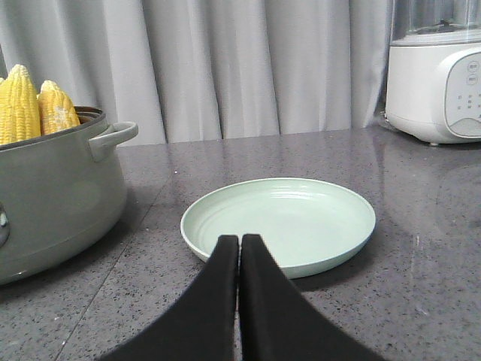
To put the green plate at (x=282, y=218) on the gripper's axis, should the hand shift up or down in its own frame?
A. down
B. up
A. down
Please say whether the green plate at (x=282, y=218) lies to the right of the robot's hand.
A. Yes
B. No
A. Yes
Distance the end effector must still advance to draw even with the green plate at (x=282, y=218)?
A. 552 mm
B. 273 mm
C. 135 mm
B. 273 mm
